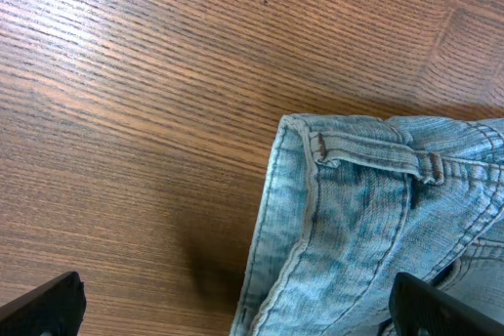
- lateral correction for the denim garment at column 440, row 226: Right
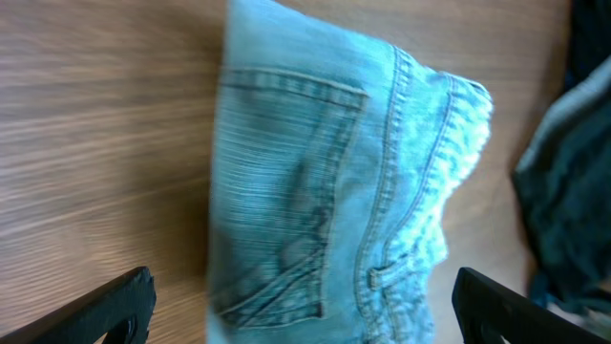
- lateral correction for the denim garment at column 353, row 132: Right
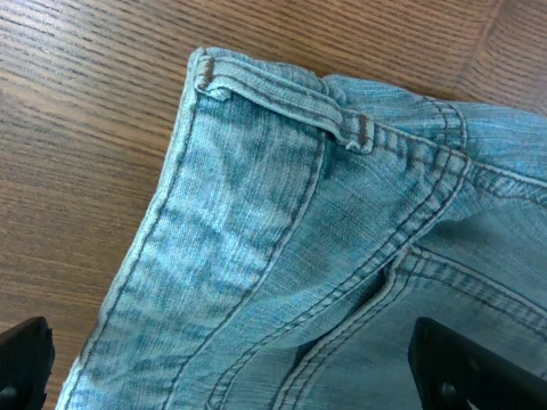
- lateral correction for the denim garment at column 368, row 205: Right
